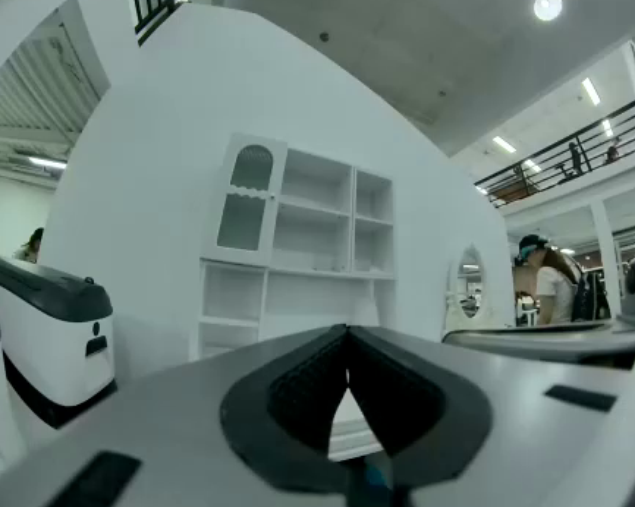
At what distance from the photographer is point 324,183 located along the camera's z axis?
134.9 cm

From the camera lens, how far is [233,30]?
133.1 cm

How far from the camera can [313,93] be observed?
1.457 m

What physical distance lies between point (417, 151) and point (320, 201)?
3.719 ft

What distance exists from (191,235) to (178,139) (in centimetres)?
59.3

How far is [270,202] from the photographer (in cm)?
100.3

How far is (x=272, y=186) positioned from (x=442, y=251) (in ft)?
4.513

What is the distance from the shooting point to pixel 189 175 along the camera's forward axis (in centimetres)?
112.8

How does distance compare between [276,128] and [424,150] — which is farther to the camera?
[424,150]

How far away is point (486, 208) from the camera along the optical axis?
6.415 ft

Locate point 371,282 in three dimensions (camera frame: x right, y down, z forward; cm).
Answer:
(34.1, 18.8, 139.2)

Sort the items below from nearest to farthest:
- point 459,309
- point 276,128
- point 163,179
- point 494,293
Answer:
point 163,179 → point 276,128 → point 459,309 → point 494,293

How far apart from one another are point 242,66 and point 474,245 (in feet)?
8.004

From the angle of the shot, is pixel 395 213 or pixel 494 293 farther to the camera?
pixel 494 293

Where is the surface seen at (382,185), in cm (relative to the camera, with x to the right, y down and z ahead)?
(40.4, -42.5, 130.3)

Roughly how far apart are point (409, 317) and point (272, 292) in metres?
0.908

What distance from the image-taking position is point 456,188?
182.6cm

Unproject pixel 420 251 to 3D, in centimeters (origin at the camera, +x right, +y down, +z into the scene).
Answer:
(74.7, 0.0, 152.2)

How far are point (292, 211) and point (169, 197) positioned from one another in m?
0.688

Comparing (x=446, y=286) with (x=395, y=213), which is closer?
(x=395, y=213)

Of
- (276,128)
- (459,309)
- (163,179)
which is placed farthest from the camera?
(459,309)

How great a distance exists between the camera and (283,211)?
115.7 cm

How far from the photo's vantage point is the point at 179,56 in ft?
3.833
